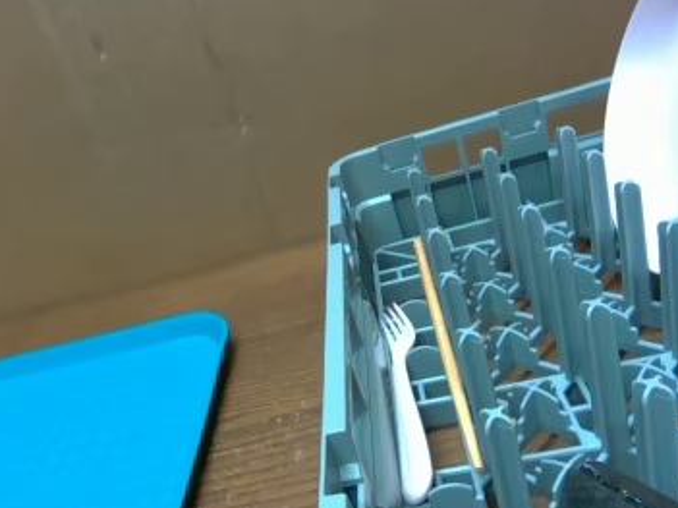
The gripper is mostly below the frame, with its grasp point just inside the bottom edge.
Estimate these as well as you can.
What's the distance between the gripper's fingertips and the fork at 396,325?
31.1 centimetres
